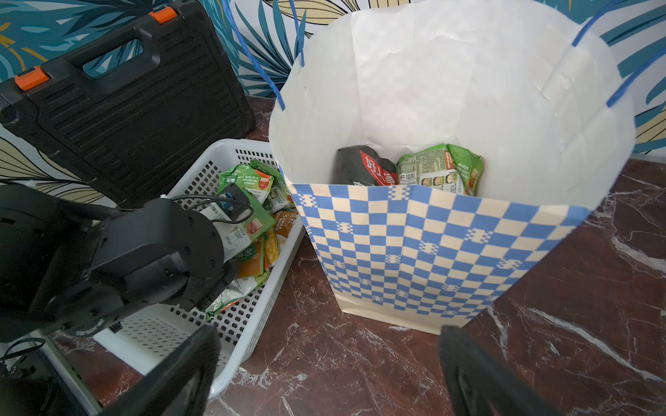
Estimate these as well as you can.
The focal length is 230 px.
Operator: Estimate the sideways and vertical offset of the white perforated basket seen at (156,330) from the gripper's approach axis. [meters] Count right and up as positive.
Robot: [-0.262, -0.230]
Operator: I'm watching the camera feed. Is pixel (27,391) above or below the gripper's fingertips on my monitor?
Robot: below
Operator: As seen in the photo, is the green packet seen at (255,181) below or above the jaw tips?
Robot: above
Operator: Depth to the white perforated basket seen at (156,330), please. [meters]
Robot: 0.355
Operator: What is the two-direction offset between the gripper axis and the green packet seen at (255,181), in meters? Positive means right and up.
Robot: [-0.145, -0.079]
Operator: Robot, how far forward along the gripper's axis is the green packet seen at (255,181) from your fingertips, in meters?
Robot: 0.369
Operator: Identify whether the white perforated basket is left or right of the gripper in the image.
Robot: left
